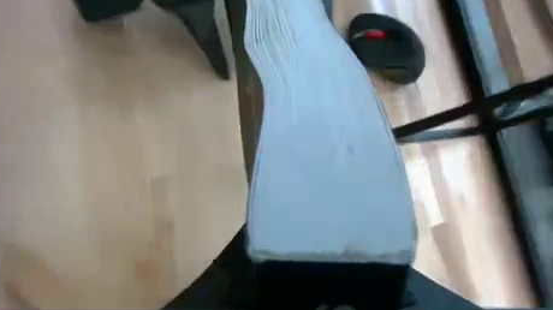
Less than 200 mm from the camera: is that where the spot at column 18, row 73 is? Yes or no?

no

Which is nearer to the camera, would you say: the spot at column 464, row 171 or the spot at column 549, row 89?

the spot at column 549, row 89

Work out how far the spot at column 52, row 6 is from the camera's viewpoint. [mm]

257 mm

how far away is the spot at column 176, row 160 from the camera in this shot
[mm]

277 mm

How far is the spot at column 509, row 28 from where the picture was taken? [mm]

282 mm

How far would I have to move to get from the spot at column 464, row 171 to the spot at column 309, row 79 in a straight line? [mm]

455 mm

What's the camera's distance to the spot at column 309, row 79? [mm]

75 mm

